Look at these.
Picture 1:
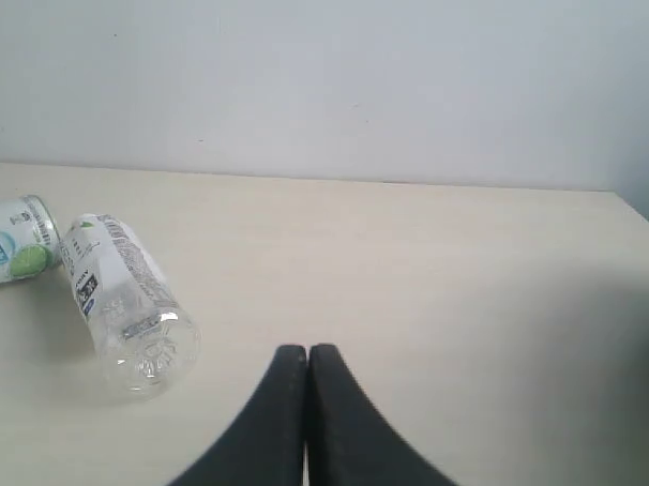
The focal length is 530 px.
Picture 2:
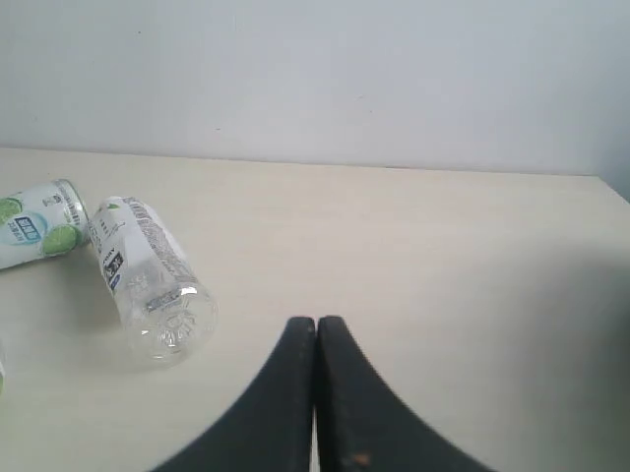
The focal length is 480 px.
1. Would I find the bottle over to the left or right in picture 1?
Left.
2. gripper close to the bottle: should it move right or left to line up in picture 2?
Left.
